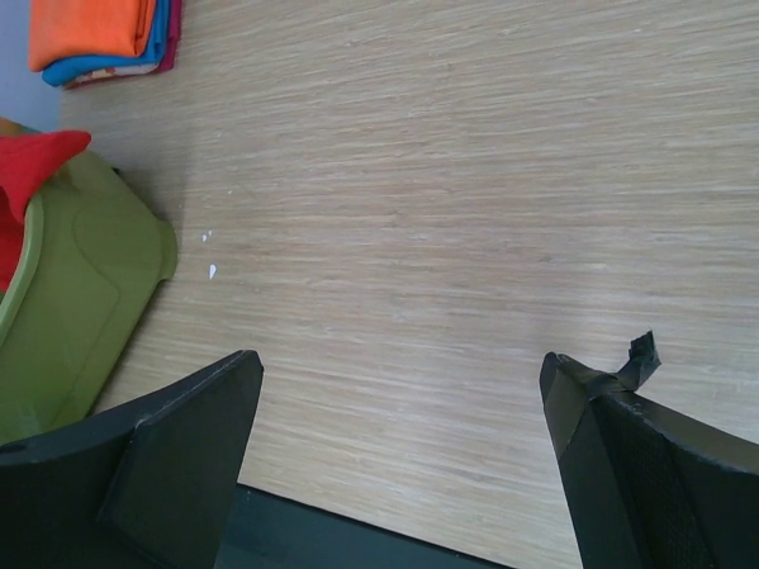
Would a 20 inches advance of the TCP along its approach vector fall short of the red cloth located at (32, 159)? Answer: no
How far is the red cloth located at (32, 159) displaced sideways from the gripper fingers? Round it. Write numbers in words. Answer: thirteen inches left
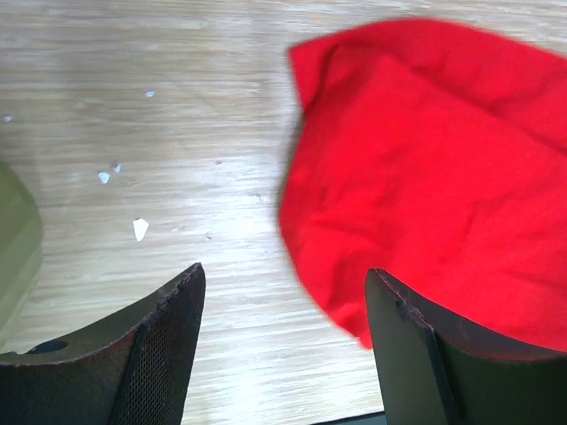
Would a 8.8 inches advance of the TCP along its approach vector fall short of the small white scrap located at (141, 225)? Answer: no
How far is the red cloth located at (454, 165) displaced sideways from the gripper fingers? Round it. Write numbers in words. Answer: five inches right
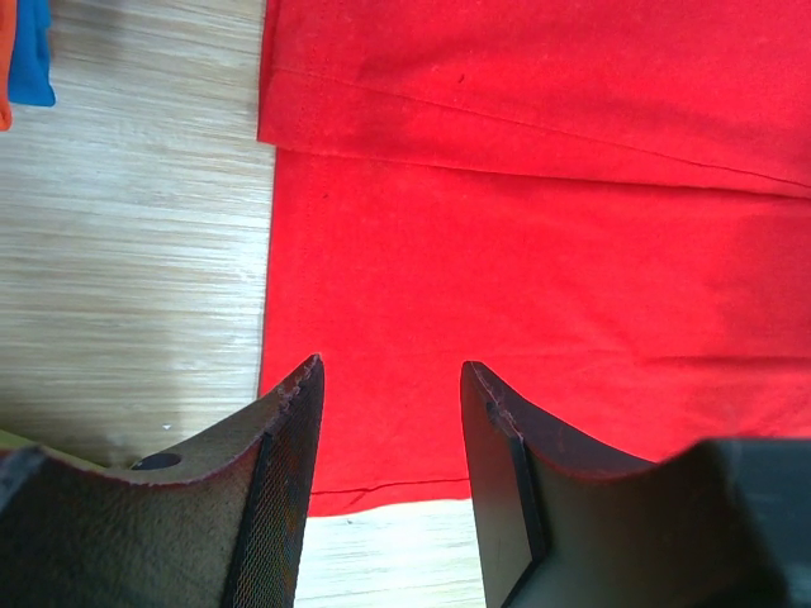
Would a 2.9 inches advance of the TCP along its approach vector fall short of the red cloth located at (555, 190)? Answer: yes
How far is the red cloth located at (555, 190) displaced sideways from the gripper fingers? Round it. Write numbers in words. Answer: three inches right
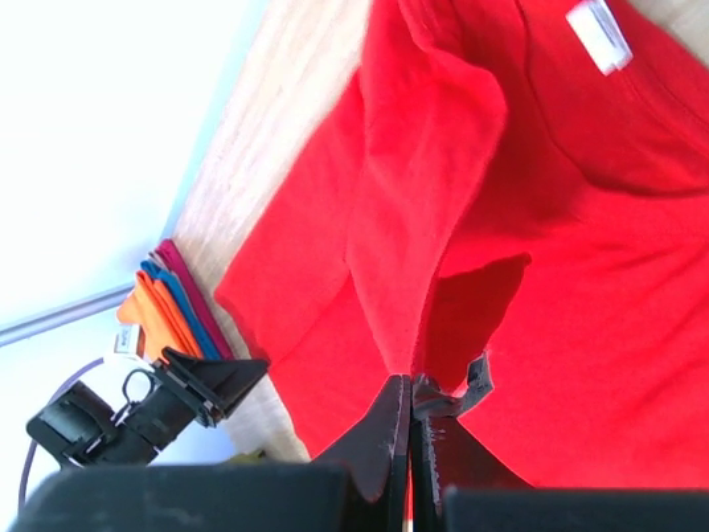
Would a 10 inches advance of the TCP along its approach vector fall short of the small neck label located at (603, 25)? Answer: no
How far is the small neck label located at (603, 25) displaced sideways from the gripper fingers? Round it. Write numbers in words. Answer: three inches right
